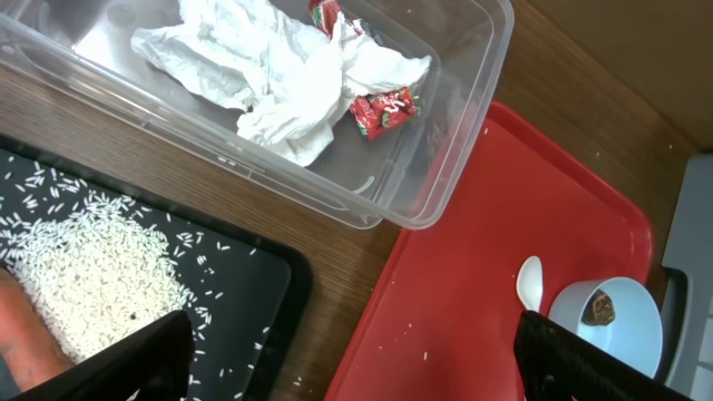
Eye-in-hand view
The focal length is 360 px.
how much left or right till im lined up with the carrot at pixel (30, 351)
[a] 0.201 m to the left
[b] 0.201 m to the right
[a] 0.201 m to the left
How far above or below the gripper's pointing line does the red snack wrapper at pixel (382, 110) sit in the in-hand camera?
0.005 m up
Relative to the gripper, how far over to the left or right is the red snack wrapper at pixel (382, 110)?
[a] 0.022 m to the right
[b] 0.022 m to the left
[a] 0.022 m to the right
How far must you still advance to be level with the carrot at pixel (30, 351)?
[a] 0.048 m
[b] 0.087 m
[b] 0.087 m
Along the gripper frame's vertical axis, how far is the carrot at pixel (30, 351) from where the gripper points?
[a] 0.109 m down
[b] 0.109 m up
[a] 0.109 m down
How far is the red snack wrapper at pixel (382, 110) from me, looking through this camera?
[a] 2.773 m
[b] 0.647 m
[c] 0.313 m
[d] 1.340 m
[c] 0.313 m
